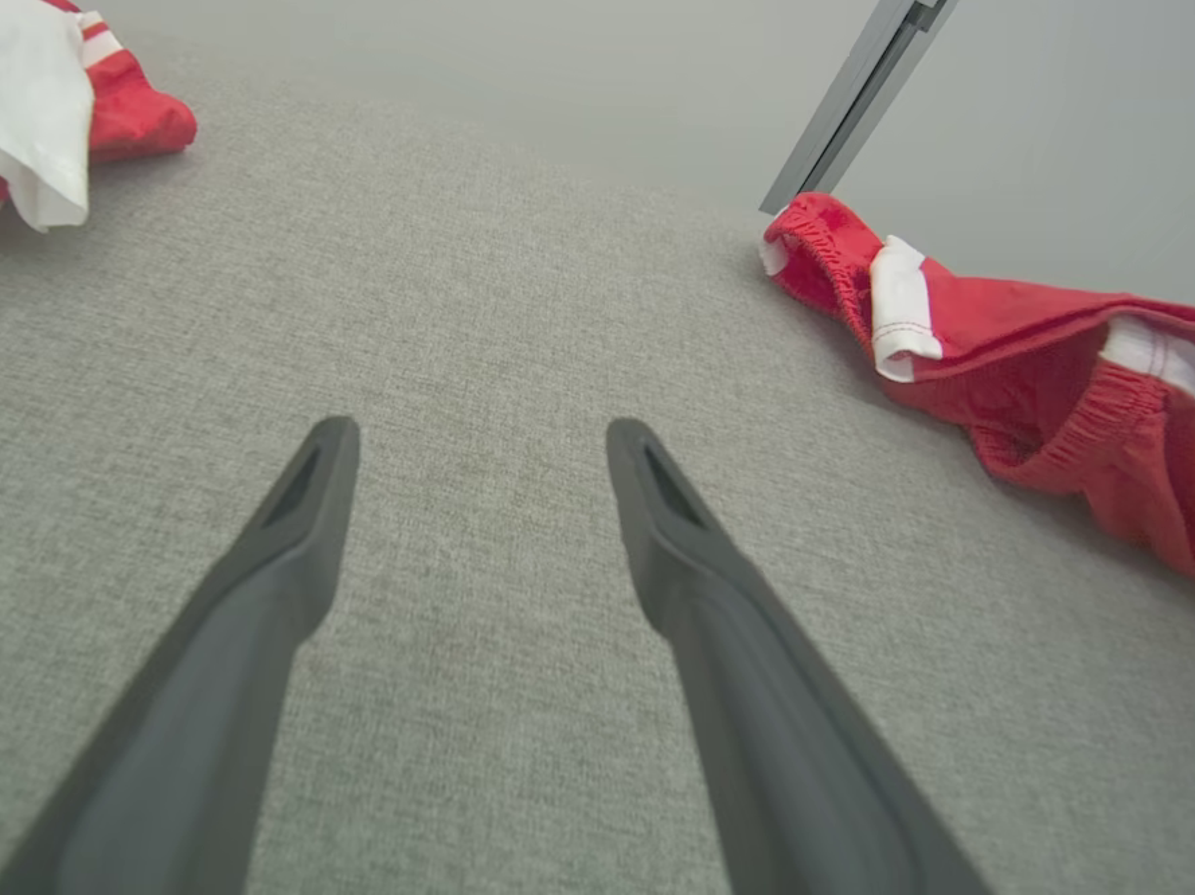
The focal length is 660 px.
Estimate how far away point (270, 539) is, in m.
0.080
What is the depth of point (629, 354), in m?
0.242
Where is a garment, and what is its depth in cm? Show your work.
Pixel: (1043, 344)
Endpoints: (1034, 489), (1135, 296)
Size in pixels = sqrt((1135 - 1034)^2 + (489 - 296)^2) = 218 px
Physical size: about 7.3 cm
Depth = focal length * physical size / size in pixels = 660 * 7.3 / 218 = 22.1 cm
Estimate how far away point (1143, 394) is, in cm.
19.9
